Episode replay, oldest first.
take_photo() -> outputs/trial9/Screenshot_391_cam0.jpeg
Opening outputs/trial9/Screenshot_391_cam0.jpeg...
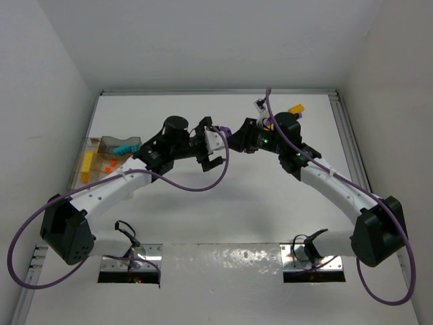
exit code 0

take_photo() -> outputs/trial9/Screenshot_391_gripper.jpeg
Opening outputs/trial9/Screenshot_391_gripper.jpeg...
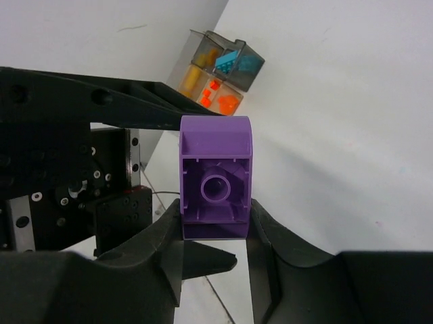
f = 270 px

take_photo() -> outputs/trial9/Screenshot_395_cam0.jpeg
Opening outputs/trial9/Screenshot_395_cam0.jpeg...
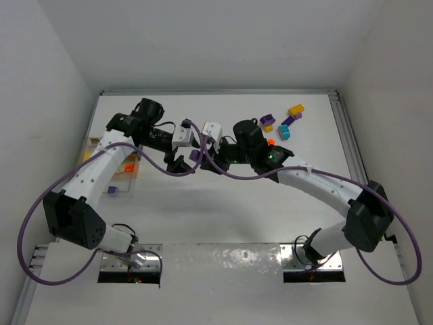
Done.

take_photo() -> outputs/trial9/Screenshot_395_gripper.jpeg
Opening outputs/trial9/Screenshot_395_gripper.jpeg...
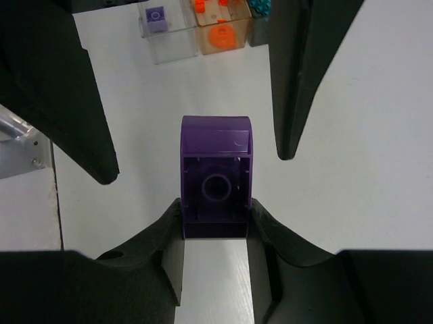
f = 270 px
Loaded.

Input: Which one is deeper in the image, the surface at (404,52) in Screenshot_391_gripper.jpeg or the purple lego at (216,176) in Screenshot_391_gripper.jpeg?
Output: the surface at (404,52) in Screenshot_391_gripper.jpeg
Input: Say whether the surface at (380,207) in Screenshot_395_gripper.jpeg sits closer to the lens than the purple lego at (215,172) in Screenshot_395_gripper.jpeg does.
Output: no
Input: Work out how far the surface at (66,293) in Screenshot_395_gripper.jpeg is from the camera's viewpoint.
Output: 3.7 centimetres
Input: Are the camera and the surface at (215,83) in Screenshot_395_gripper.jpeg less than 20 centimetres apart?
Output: no
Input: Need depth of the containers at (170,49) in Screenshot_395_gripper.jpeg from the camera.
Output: 40.7 centimetres
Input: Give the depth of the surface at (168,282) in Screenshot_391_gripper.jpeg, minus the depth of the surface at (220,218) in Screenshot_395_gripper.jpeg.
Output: -4.0 centimetres
